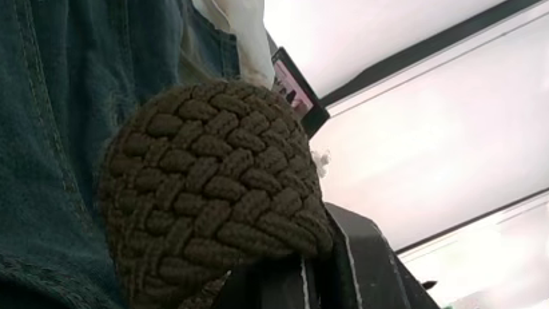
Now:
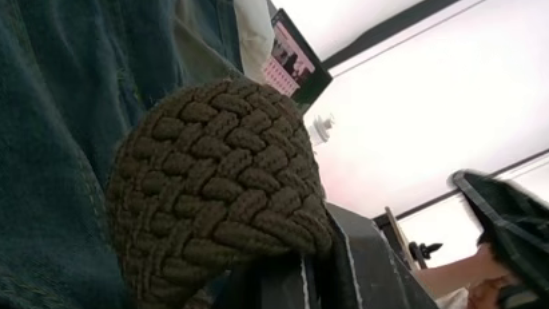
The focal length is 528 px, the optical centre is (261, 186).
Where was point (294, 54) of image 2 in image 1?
[293, 91]
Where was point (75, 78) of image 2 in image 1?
[85, 101]
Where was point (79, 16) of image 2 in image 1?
[90, 45]
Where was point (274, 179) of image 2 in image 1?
on the gripper
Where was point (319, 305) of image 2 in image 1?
on the gripper
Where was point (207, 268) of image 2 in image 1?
on the gripper
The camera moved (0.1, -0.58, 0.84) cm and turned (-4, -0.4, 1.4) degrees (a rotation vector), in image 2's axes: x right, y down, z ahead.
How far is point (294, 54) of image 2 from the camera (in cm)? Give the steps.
Same point in image 1: (293, 91)
Lens distortion: small
Without the rotation = (293, 91) rotated by (4, 0.4, -1.4) degrees = (294, 52)
Disparity in y = 52 - 54 = -2 px, too small to triangulate
Estimated depth ≈ 110.1 cm
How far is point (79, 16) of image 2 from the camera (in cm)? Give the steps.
Same point in image 1: (90, 45)
Lens distortion: small
Without the rotation = (90, 45) rotated by (4, 0.4, -1.4) degrees = (87, 9)
Disparity in x = 87 - 79 = 8 px, too small to triangulate
Estimated depth ≈ 23.6 cm
